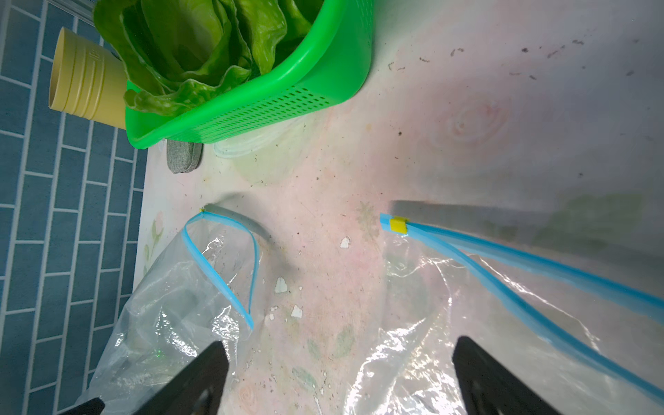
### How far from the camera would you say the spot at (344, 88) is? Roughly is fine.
approximately 21 cm

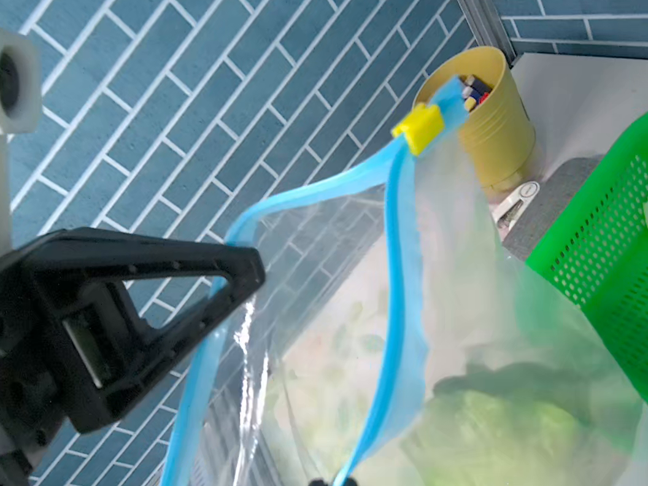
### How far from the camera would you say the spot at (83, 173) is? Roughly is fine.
approximately 52 cm

